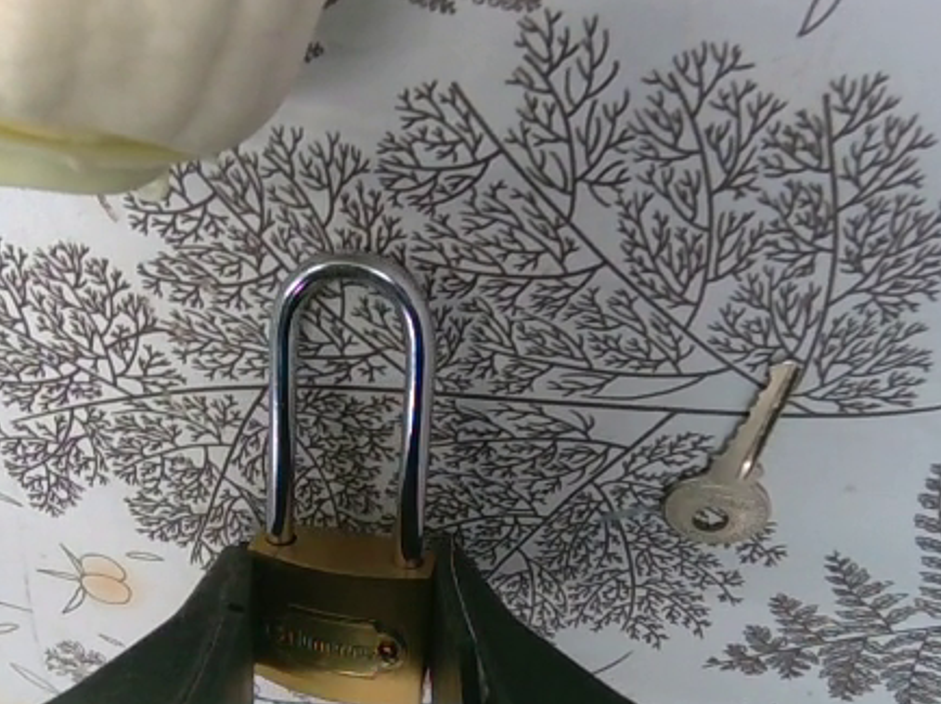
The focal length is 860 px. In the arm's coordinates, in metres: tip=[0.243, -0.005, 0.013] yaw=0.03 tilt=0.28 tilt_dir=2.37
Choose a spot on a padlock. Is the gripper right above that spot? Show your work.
Padlock: at (339, 637)
Going straight down, the gripper lands at: (352, 565)
Error right in the image ≈ 0.001 m
Error up in the image ≈ 0.001 m
Image right, in the arm's axes = (cos(yaw), sin(yaw)) = (cos(0.03), sin(0.03)) = (1.000, 0.030)
Image up, in the arm's axes = (-sin(yaw), cos(yaw)) = (-0.030, 1.000)
Move = error right × image right + error up × image up = 0.001 × (1.000, 0.030) + 0.001 × (-0.030, 1.000) = (0.001, 0.001) m
Goal = tip + move = (0.243, -0.005) + (0.001, 0.001) = (0.244, -0.004) m
Distance to move = √(0.001² + 0.001²) = 0.001 m
Lined up (within 0.02 m)? 0.001 < 0.02, so yes
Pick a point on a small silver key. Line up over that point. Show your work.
Small silver key: at (731, 497)
Going straight down, the gripper lands at: (352, 565)
Error right in the image ≈ 0.058 m
Error up in the image ≈ 0.022 m
Image right, in the arm's axes = (cos(yaw), sin(yaw)) = (cos(0.03), sin(0.03)) = (1.000, 0.030)
Image up, in the arm's axes = (-sin(yaw), cos(yaw)) = (-0.030, 1.000)
Move = error right × image right + error up × image up = 0.058 × (1.000, 0.030) + 0.022 × (-0.030, 1.000) = (0.057, 0.024) m
Goal = tip + move = (0.243, -0.005) + (0.057, 0.024) = (0.300, 0.019) m
Distance to move = √(0.057² + 0.024²) = 0.062 m
Lined up to begin with (within 0.02 m)? 0.062 ≥ 0.02, so no
